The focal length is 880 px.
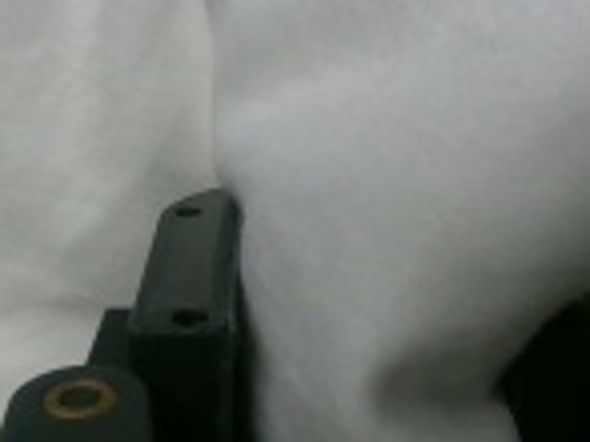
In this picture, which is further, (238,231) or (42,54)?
(42,54)

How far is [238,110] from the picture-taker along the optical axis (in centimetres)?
9.0

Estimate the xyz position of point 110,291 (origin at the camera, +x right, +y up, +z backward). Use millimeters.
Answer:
(-24, -9, -111)

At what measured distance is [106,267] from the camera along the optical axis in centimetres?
11.1

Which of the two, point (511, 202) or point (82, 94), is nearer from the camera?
point (511, 202)

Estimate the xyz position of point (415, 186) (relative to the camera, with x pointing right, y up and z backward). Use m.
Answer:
(0.009, 0.003, -0.070)

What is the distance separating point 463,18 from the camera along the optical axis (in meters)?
0.069

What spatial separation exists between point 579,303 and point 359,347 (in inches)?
0.88

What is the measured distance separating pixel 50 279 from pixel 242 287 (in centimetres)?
3.8

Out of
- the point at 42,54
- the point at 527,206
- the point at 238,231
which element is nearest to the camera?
the point at 527,206

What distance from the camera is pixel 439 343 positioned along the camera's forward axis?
0.071 m

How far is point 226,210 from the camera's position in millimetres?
92

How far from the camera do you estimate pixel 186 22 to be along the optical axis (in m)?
0.101

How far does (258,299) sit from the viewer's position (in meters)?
0.083

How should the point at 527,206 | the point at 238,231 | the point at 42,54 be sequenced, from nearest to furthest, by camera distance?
the point at 527,206 < the point at 238,231 < the point at 42,54

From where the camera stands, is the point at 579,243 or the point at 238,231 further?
the point at 238,231

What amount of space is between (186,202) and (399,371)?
0.035 m

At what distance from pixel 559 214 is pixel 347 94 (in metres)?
0.022

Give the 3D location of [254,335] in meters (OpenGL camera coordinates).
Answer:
(-0.004, -0.011, -0.083)

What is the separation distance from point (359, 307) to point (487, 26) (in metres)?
0.024

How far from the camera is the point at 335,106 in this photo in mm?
78

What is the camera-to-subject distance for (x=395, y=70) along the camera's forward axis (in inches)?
2.87
